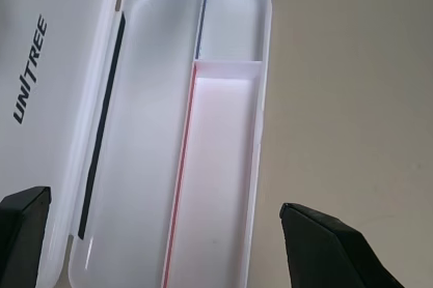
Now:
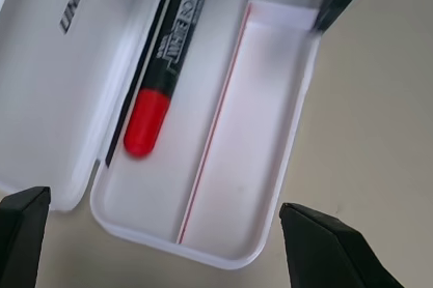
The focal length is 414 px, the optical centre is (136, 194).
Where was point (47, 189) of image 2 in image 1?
on the gripper
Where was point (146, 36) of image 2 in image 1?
[101, 110]
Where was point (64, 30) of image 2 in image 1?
[19, 121]
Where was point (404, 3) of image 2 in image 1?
[337, 44]
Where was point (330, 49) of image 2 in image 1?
[277, 95]
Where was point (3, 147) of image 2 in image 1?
out of view
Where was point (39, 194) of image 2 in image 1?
on the gripper
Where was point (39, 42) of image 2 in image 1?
out of view
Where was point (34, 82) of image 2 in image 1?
out of view
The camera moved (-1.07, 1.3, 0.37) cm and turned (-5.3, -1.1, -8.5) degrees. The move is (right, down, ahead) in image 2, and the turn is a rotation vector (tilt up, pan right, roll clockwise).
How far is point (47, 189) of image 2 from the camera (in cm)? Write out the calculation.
In image 1: it moves with the camera, so can't triangulate
Estimated depth ≈ 11.9 cm
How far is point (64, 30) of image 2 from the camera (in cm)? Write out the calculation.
In image 1: (19, 121)
Lens distortion: small
With the camera's turn undone = (19, 121) rotated by (5.3, 1.1, 8.5) degrees = (40, 65)
Shift in y = 65 - 30 = 35 px
Pixels from centre = 65 - 194 = -129 px
Depth = (focal length * move down - pixels from centre * move ahead) / shift = (414 * 1.3 - (-129) * 0.37) / 35 = (538.2 - (-47.73)) / 35 = 585.93 / 35 = 16.7 cm
